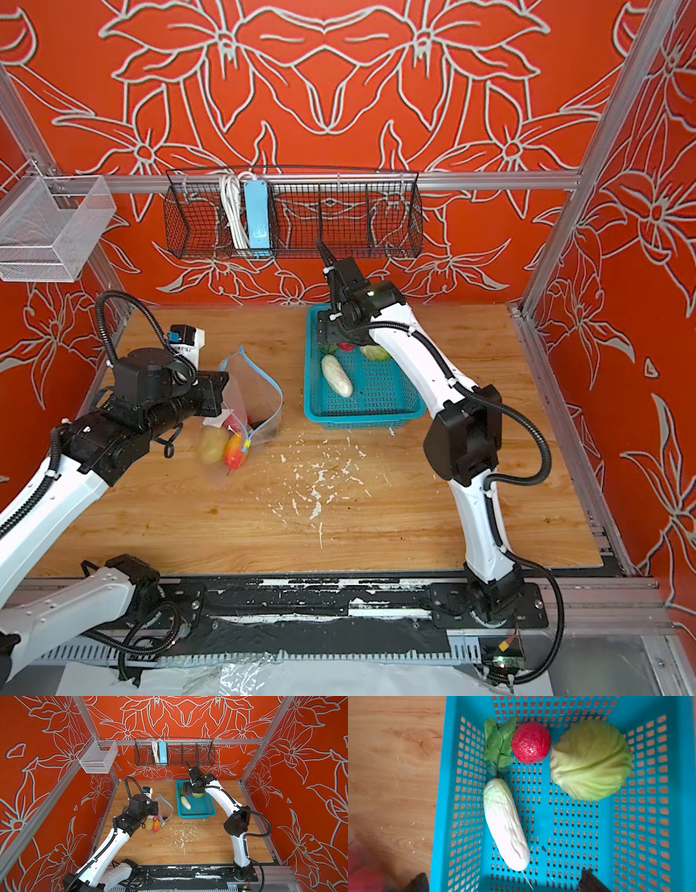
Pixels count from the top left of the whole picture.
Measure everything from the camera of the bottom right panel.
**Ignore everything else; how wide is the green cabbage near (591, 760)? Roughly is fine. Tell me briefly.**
About 4 in, judging by the image.

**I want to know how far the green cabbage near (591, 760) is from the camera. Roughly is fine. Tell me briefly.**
Somewhere near 8 in.

